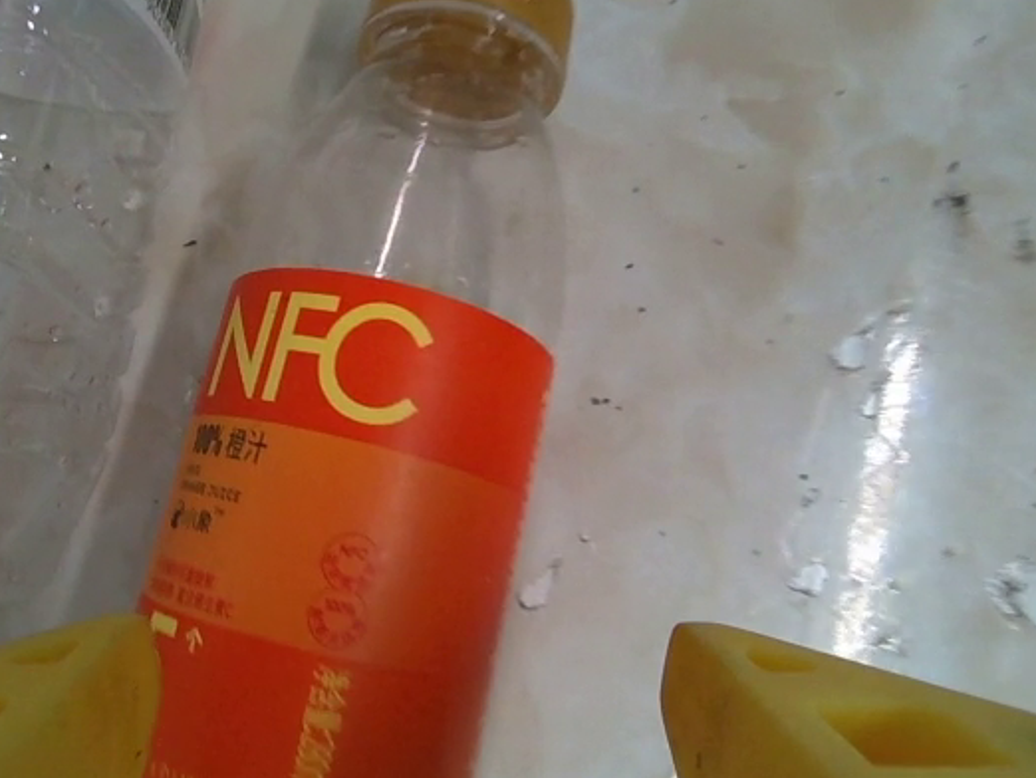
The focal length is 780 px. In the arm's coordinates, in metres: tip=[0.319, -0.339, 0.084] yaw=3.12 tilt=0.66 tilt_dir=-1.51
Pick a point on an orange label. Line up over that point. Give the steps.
Orange label: at (324, 596)
Spot straight below the gripper: (416, 647)
Error right in the picture ~ -0.012 m
Error up in the picture ~ 0.006 m
Picture right, in the arm's axes = (cos(yaw), sin(yaw)) = (cos(3.12), sin(3.12)) = (-1.000, 0.022)
Picture up, in the arm's axes = (-sin(yaw), cos(yaw)) = (-0.022, -1.000)
Move = error right * picture right + error up * picture up = -0.012 * (-1.000, 0.022) + 0.006 * (-0.022, -1.000) = (0.012, -0.006) m
Target = tip + move = (0.319, -0.339) + (0.012, -0.006) = (0.331, -0.345) m
Length of the move = sqrt(0.012**2 + (-0.006)**2) = 0.013 m
Lined up before moving (within 0.02 m)? 0.013 < 0.02, so yes
